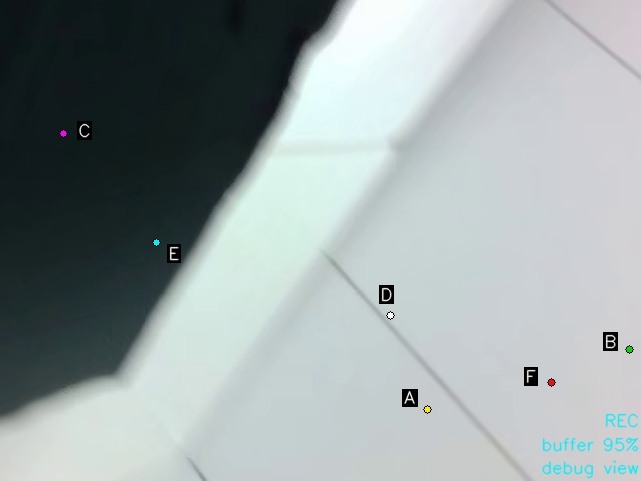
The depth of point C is 51.0 cm.
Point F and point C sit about 57.9 cm from each other.
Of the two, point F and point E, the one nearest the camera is point E.
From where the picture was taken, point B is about 81.0 cm away.
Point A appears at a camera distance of 93.5 cm.
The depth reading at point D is 95.9 cm.
